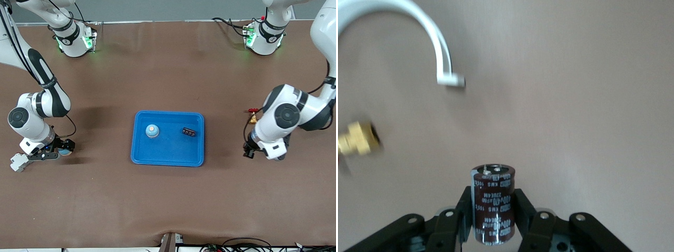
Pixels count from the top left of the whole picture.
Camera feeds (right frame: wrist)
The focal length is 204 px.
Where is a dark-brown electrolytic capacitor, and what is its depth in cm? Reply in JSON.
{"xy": [494, 211], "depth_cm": 12.8}
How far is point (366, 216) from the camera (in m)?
0.289
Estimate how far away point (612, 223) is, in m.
0.280
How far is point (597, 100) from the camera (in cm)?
25.6
